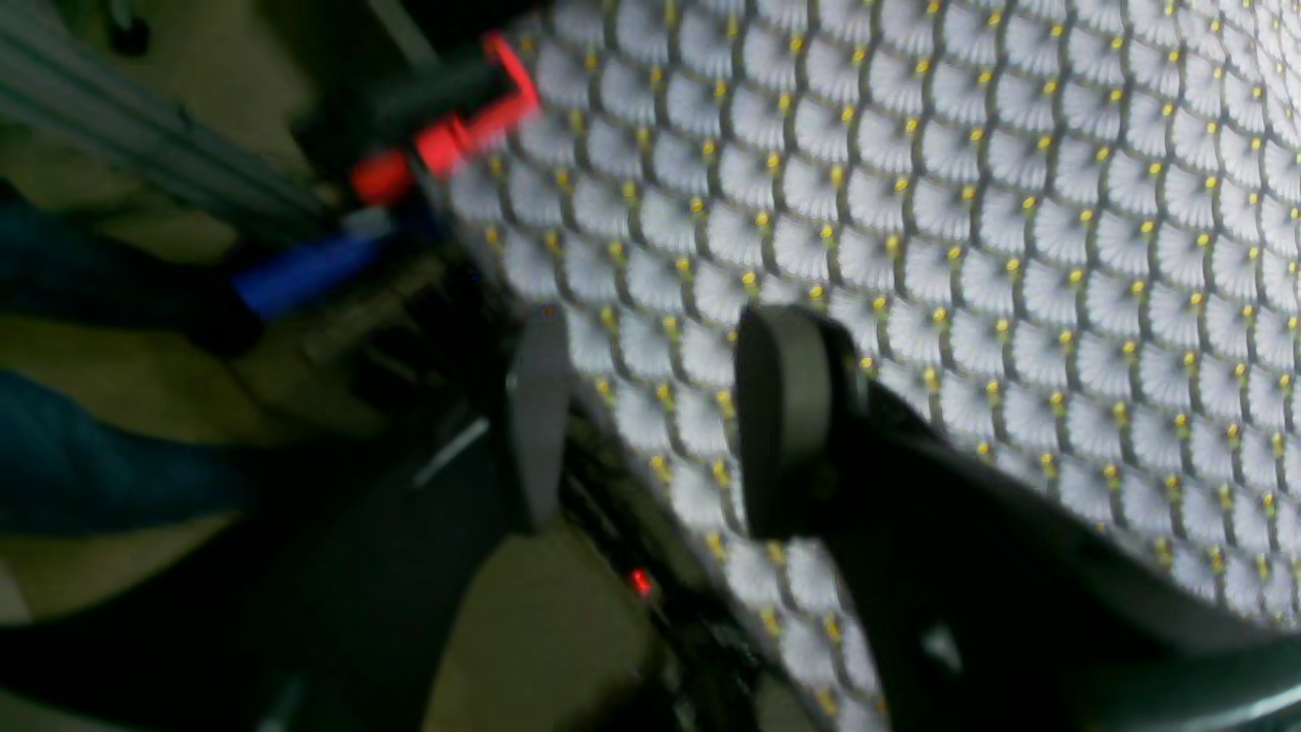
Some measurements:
From the lens, the red-and-black clamp is about 0.21m away.
The longest measurement of the red-and-black clamp is around 0.09m.
In reality, the red-and-black clamp is 0.04m wide.
